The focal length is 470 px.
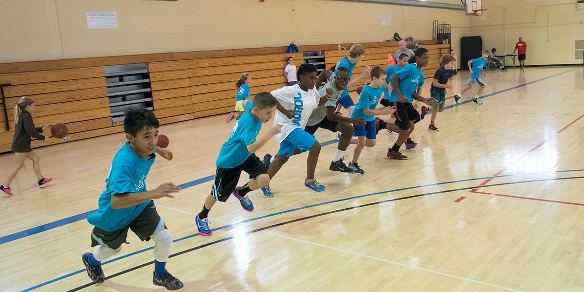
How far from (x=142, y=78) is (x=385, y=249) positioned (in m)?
10.2

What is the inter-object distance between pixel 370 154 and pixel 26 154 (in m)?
4.88

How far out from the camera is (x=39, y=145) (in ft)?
33.1

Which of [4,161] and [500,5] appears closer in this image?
[4,161]

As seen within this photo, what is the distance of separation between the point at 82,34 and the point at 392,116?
24.9 feet

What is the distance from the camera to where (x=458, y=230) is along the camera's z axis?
12.8ft

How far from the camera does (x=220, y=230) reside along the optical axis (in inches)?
168

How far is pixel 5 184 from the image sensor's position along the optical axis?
20.7ft

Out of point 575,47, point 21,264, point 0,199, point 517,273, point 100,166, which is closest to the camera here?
point 517,273

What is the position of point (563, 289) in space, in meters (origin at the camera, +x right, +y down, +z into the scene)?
(1.63, 0.86, 2.84)

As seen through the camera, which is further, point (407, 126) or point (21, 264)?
point (407, 126)

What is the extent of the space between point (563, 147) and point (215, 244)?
208 inches

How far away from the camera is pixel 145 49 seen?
12289 mm

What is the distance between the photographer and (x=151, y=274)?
11.4 ft

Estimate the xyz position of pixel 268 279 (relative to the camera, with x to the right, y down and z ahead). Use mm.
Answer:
(-159, 921, 3262)

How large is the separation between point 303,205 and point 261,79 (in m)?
10.3

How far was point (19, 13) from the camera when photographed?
10.0 m

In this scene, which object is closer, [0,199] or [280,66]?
[0,199]

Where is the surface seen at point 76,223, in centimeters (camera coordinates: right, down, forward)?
(-220, 79, 482)

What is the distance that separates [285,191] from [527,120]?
5970 millimetres

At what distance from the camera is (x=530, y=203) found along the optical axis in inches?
175

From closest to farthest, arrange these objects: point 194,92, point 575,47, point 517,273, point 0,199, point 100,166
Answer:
point 517,273
point 0,199
point 100,166
point 194,92
point 575,47

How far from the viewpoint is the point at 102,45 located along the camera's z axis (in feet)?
37.5
